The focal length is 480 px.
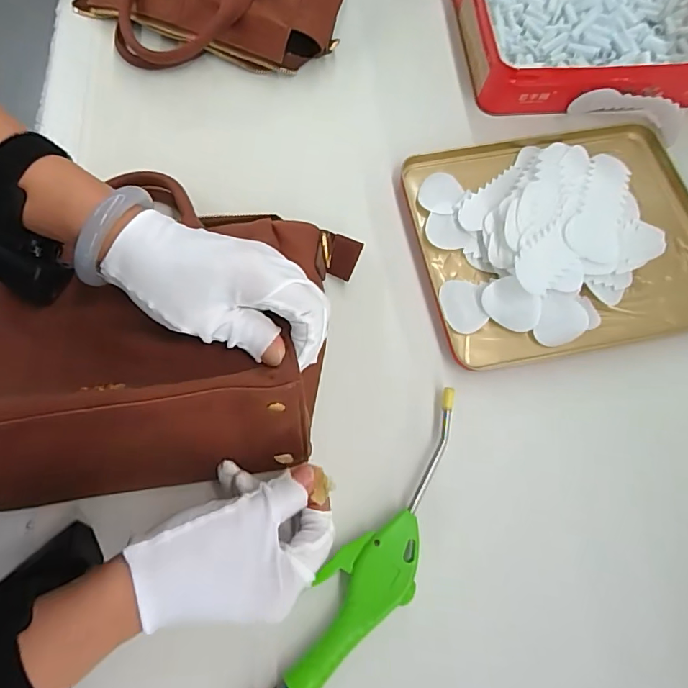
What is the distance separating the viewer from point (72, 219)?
256mm

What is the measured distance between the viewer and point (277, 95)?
1.492 ft

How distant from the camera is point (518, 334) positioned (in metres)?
0.406

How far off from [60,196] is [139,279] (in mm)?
67

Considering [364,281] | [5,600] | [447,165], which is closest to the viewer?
[5,600]

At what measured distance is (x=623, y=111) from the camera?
1.550 feet

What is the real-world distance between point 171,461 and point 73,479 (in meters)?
0.066

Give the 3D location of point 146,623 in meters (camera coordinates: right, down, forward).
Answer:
(-0.104, 0.145, 0.258)

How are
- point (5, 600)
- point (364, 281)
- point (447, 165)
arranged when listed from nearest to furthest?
point (5, 600) → point (364, 281) → point (447, 165)

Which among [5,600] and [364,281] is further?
[364,281]

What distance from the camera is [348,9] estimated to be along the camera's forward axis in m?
0.501

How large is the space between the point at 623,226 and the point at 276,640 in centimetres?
41.7

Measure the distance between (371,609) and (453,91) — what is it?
0.440 m

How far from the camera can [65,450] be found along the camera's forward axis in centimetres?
28.3

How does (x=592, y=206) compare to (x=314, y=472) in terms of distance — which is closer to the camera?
(x=314, y=472)

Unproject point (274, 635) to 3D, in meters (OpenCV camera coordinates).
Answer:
(-0.049, 0.194, 0.341)

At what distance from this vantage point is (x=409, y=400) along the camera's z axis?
0.382 metres

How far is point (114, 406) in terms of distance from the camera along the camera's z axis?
254 mm

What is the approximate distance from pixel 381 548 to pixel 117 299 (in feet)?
0.797

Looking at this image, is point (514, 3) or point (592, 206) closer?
point (592, 206)

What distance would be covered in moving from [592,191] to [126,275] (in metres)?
0.387

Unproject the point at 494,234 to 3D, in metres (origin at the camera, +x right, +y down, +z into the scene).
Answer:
(0.126, -0.095, 0.412)

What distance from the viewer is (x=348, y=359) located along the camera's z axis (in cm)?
39.4
